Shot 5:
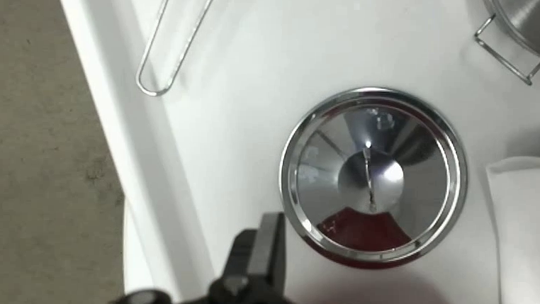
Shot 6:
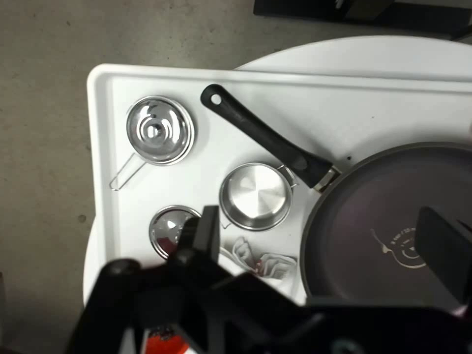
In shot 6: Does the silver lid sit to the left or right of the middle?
left
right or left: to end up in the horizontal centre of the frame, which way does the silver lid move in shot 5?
left
